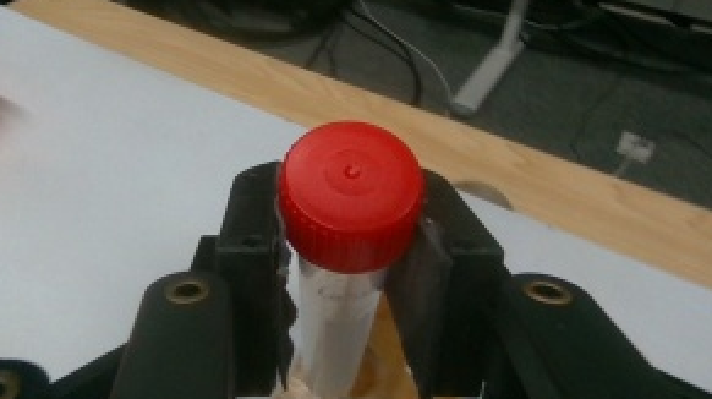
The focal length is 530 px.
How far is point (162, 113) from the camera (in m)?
0.425
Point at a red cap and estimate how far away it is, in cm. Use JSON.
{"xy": [351, 199], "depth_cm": 8.0}
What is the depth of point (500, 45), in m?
1.612
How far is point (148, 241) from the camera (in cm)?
33.3
